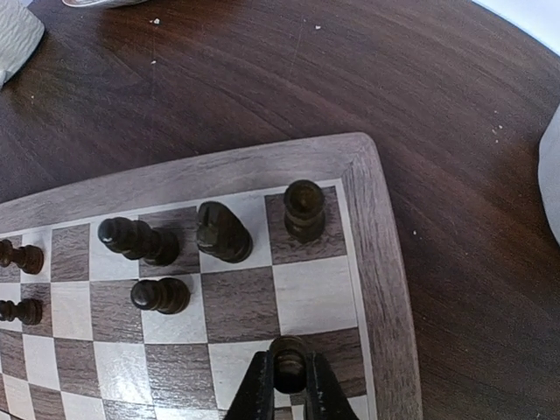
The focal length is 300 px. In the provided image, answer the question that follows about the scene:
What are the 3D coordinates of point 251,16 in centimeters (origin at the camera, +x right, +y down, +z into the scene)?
(-2.5, -14.7, 19.5)

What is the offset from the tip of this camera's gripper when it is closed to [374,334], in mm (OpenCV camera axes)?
(34, -4, 15)

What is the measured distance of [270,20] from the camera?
19.1cm

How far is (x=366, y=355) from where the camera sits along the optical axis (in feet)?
0.344

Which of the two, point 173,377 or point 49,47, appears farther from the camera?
point 49,47

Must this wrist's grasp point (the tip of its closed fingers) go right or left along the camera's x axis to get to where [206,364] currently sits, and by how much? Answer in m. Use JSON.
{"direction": "left", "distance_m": 0.034}

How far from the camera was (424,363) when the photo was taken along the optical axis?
0.403 ft

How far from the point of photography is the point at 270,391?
0.072 m

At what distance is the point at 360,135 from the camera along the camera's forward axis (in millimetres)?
132

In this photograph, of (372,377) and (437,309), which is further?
(437,309)

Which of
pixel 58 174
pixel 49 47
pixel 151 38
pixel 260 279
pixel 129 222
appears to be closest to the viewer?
pixel 129 222

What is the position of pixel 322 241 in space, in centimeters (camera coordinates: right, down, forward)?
(1.5, 1.4, 12.0)

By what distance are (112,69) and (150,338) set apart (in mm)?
202

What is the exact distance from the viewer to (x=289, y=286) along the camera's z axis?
0.115 meters

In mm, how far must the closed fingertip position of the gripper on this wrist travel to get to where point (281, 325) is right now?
21

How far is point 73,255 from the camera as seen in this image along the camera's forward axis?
0.413ft

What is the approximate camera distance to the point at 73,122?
18.1 cm

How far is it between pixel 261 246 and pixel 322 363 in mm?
55

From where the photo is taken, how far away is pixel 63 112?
186mm

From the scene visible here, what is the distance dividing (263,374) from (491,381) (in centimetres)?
13.3

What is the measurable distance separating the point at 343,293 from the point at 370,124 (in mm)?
98

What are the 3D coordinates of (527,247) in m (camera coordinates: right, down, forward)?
(0.143, 0.023, 0.133)

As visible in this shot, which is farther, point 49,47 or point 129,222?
point 49,47

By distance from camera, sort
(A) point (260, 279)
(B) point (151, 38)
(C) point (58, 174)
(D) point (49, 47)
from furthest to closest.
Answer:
1. (D) point (49, 47)
2. (B) point (151, 38)
3. (C) point (58, 174)
4. (A) point (260, 279)

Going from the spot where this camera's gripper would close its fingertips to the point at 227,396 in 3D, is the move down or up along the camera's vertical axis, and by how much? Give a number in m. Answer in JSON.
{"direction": "down", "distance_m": 0.023}

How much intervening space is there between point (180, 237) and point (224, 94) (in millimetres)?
97
